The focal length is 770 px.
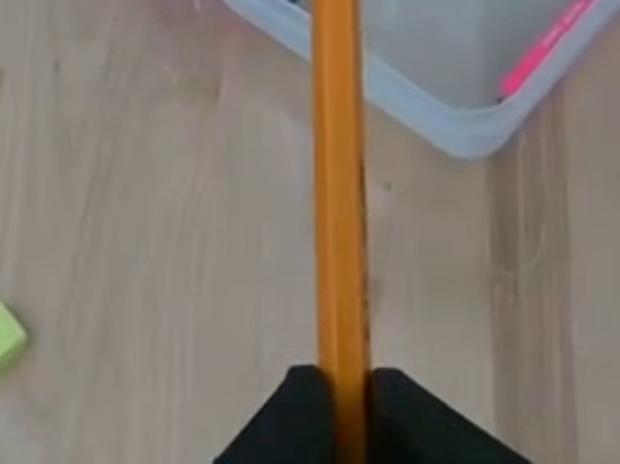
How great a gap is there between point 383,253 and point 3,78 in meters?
0.172

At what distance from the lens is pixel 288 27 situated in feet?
0.820

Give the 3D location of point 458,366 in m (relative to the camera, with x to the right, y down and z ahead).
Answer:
(0.044, 0.040, 0.226)

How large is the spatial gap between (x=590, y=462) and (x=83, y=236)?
0.179 meters

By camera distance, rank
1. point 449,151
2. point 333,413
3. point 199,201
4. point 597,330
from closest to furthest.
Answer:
point 333,413 → point 597,330 → point 449,151 → point 199,201

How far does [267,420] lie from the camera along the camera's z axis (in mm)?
86

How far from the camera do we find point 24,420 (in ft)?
0.806

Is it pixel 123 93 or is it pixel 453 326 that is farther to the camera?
pixel 123 93

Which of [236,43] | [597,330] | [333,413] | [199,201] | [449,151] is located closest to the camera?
[333,413]

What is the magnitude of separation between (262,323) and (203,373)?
24mm

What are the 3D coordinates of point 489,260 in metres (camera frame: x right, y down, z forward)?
(0.055, 0.009, 0.237)

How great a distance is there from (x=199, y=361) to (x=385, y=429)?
0.160 metres

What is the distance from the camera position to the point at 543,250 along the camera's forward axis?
0.235 m

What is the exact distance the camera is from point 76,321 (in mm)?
256

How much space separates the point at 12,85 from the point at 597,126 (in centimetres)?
21.8

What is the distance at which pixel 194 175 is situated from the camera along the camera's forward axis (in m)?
0.269

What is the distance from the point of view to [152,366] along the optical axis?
0.244m

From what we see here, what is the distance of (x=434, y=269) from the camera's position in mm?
239

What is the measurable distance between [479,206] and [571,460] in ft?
0.267

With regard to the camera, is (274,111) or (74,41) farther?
(74,41)

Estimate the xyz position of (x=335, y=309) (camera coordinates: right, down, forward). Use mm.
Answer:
(3, 11, 103)

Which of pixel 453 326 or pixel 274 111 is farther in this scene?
pixel 274 111

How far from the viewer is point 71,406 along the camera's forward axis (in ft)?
0.801
